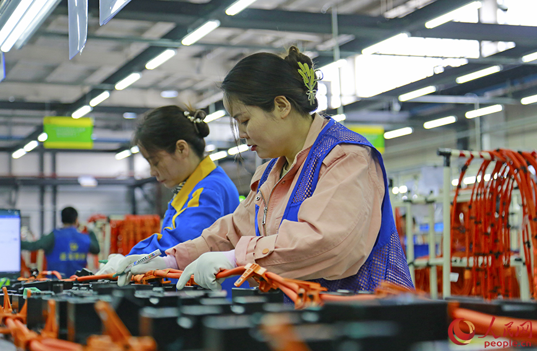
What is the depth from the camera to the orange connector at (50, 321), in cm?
80.1
